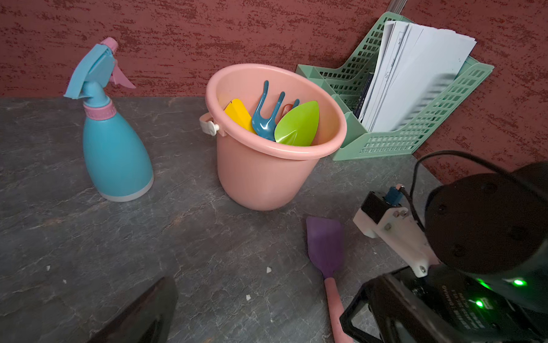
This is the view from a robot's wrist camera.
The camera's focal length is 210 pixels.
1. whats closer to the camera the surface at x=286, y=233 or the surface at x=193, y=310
the surface at x=193, y=310
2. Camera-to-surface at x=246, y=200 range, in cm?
approximately 36.0 centimeters
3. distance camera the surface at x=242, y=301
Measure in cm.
approximately 29.8 centimeters
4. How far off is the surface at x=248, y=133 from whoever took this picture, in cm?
approximately 24.5 centimeters
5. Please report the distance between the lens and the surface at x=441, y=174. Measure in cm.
approximately 64.3 centimeters
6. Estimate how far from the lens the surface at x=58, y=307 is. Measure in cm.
approximately 24.7 centimeters
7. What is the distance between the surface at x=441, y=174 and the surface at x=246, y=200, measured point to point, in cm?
approximately 63.7 centimeters
